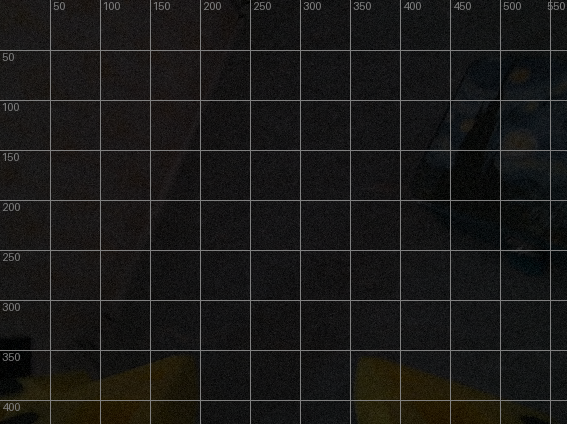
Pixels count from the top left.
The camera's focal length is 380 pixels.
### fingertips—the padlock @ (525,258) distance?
Approx. 0.260 m

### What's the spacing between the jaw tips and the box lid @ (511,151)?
Approx. 0.254 m

